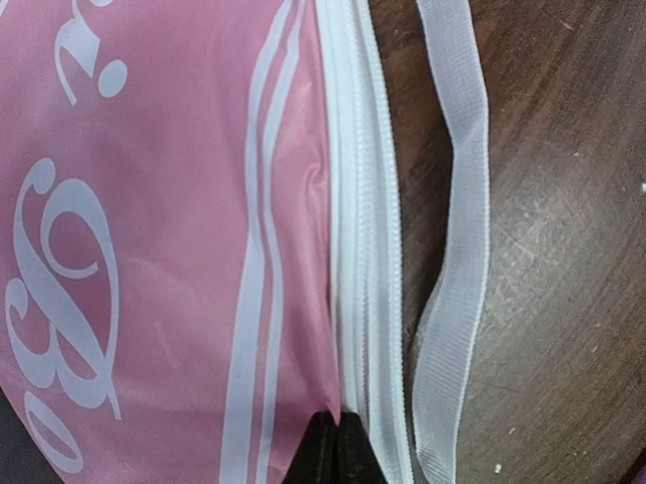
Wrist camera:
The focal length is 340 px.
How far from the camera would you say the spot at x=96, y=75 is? The spot at x=96, y=75 sits about 7.5 centimeters away.
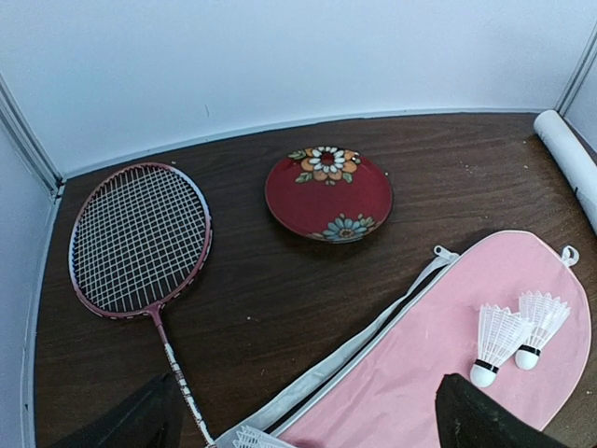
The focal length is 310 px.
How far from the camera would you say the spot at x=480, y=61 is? The spot at x=480, y=61 sits about 48.2 centimeters away.
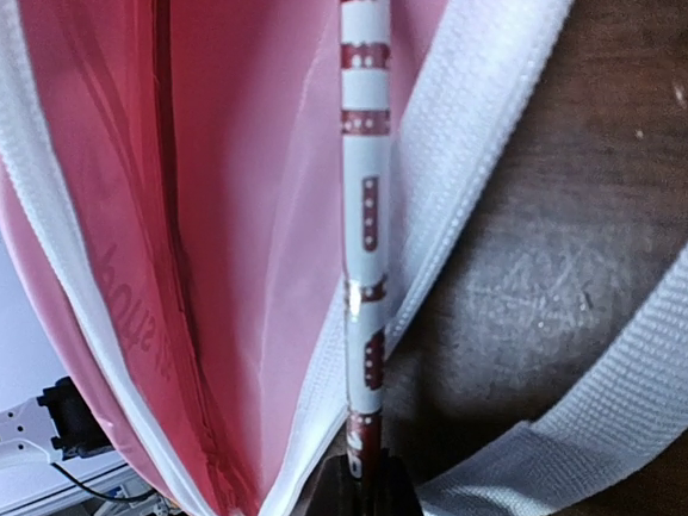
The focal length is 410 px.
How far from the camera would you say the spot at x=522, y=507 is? The spot at x=522, y=507 sits about 6.4 centimeters away.
